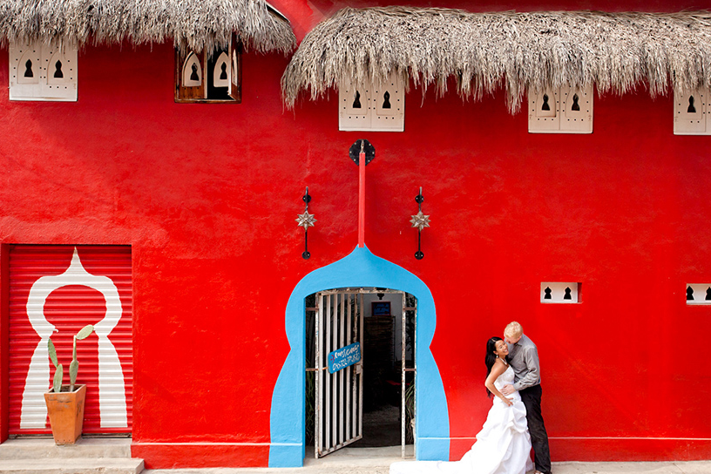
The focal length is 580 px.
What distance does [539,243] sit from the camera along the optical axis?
6357mm

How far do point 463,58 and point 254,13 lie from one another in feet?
7.09

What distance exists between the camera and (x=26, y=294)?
6.36 m

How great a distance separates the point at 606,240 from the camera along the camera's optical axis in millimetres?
6360

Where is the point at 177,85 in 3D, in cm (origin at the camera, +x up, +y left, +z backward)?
(164, 194, -629)

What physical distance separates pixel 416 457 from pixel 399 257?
7.32ft

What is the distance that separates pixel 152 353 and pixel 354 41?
12.9ft

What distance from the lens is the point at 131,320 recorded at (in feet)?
21.0

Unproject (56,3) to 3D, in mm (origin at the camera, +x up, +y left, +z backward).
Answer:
(2320, 2968, -5750)

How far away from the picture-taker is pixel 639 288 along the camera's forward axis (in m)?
6.35

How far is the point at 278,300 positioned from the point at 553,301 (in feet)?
9.98

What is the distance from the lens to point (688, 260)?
6.36 m

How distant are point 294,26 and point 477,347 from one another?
405 centimetres

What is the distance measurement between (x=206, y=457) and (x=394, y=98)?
441cm

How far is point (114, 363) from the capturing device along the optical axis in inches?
252

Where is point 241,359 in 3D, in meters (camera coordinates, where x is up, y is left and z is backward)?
(-1.34, 1.24, -6.29)

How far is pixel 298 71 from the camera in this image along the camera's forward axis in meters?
5.96

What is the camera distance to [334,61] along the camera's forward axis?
5822 mm
